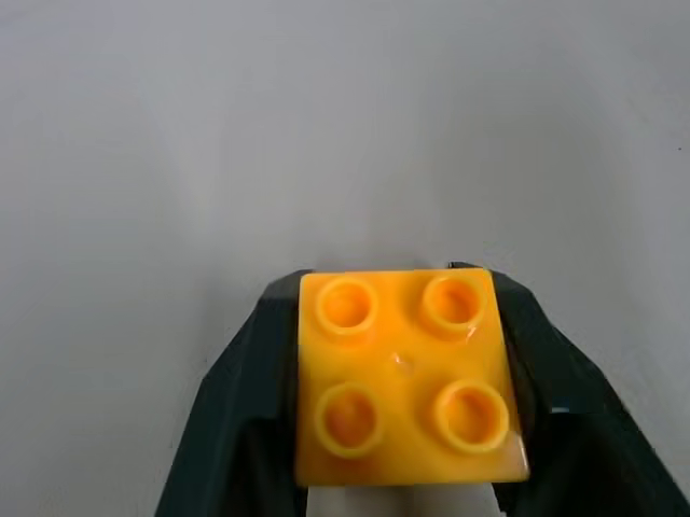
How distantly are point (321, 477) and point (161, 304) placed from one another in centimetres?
6.9

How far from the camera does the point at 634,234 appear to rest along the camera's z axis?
11.5 cm

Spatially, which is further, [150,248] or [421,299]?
[150,248]

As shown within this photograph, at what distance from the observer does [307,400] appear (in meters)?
0.07

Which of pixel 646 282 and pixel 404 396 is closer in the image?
pixel 404 396

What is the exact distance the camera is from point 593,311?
10.5 cm

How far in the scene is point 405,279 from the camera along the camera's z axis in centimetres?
7.3

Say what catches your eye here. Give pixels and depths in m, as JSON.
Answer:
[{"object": "yellow-orange cube", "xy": [408, 377], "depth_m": 0.066}]

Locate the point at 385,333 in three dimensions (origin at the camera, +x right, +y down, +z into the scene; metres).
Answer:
(0.006, 0.012, 0.069)

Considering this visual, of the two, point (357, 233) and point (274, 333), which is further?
point (357, 233)

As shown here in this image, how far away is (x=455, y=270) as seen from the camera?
72 mm

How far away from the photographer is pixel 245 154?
13.4cm

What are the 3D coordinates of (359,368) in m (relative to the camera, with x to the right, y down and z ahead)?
(0.002, 0.017, 0.067)

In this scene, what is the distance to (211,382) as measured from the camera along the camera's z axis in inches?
2.50

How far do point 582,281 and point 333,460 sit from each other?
82 millimetres

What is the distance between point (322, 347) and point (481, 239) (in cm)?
6.5

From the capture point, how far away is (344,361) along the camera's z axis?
0.07 meters
